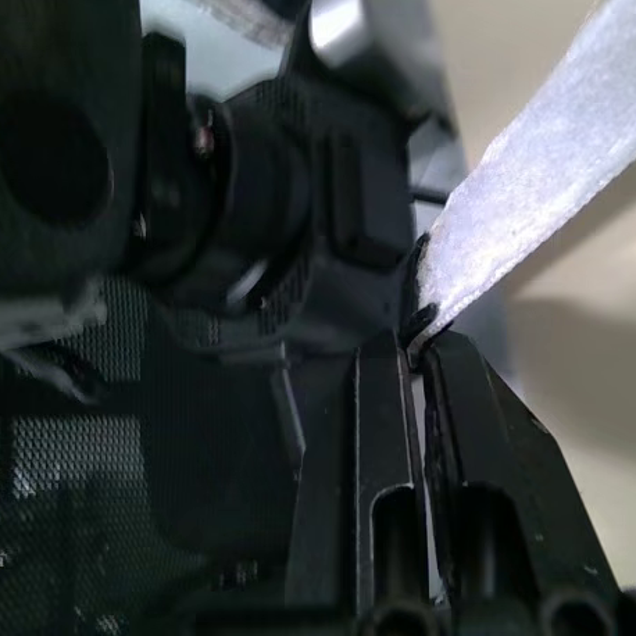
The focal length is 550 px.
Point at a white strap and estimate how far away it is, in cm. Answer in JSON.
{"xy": [583, 136], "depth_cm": 8.6}
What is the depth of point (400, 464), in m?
0.066
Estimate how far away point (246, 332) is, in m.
0.211
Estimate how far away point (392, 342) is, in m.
0.090
